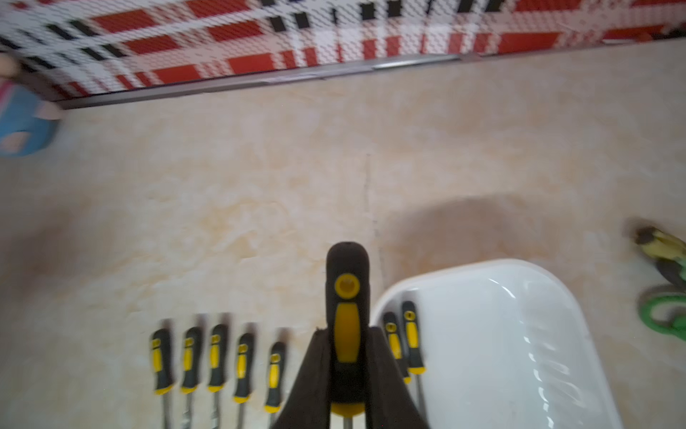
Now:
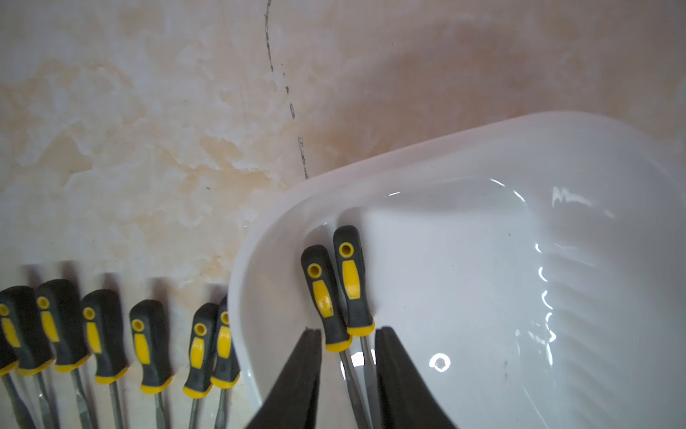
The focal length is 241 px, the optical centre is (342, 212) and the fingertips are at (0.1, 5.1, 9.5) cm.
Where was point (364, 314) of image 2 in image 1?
[418, 358]
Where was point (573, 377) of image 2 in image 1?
[559, 415]
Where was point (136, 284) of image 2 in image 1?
[269, 331]
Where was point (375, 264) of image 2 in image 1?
[426, 327]
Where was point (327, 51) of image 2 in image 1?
[397, 205]
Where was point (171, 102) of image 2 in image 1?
[309, 223]
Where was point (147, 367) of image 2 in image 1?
[272, 391]
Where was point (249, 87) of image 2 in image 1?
[353, 219]
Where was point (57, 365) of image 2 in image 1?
[209, 386]
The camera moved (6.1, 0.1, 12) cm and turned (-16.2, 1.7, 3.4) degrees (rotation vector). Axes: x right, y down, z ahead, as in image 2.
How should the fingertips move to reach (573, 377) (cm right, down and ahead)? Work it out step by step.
Same point in image 1: (559, 415)
Lens distortion: small, but non-square pixels can throw off triangulation
Depth ≈ 14.3 cm
Right of the camera ≈ 13.8 cm
Down from the camera ≈ 9.2 cm
From the fingertips = (right, down, depth) - fingertips = (13.8, 9.2, 14.3) - (0.1, 5.1, 9.5) = (13.7, 4.1, 4.8) cm
Would closing now pinch that exact spot? no
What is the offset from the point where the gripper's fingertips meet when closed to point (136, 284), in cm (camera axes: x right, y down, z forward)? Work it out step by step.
Same point in image 1: (269, 331)
Lens distortion: small
Without the rotation = (269, 331) rotated by (16.2, -1.7, -3.4) degrees = (273, 259)
Disparity in x = 273 - 136 = 137 px
Pixels from centre = 273 - 342 = -69 px
Depth = (focal length * move right - pixels from centre * move ahead) / disparity = (241 * 6.1 - (-69) * 12) / 137 = (1470.1 - (-828)) / 137 = 2298.1 / 137 = 16.8 cm
Right of the camera ≈ -14.4 cm
Down from the camera ≈ 4.7 cm
From the fingertips = (right, down, depth) - fingertips = (-14.4, 4.7, 16.8) - (0.1, 5.1, 9.5) = (-14.5, -0.4, 7.3) cm
Would closing now pinch that exact spot? no
